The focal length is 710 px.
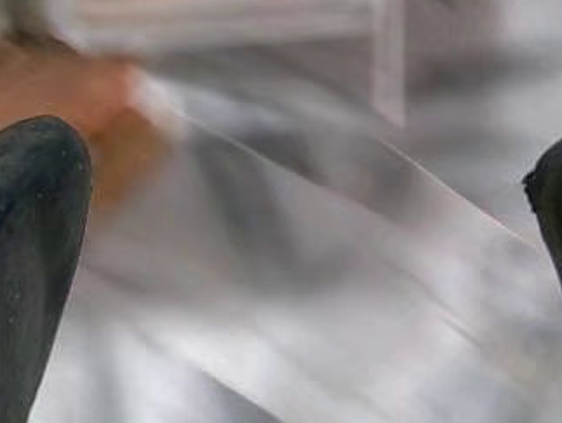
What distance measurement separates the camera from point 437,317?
913 mm

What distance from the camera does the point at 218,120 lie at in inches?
41.10

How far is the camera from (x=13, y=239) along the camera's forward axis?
0.07m

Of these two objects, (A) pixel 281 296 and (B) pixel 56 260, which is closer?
(B) pixel 56 260

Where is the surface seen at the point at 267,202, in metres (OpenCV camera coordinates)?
(-0.019, -0.014, 0.974)

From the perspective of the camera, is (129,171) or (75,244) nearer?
(75,244)

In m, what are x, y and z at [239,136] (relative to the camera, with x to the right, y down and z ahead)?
(-0.061, -0.112, 1.035)

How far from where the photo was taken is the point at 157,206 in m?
0.95

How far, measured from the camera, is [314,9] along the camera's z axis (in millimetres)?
785

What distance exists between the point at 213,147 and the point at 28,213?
0.95 m

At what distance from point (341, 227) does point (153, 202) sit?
0.26 meters

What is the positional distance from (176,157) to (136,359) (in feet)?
0.96

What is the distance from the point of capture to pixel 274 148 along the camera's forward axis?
1030 millimetres

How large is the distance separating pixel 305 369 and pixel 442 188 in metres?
0.34

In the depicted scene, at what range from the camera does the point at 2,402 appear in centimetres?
7.5

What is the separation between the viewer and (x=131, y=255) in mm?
908

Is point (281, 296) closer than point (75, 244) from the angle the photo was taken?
No

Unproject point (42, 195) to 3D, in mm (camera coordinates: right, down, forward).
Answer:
(-27, -2, 80)

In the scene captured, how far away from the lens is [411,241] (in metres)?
0.97

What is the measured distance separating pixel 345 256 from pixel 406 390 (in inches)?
7.10

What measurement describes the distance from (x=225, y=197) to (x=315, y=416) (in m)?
0.31
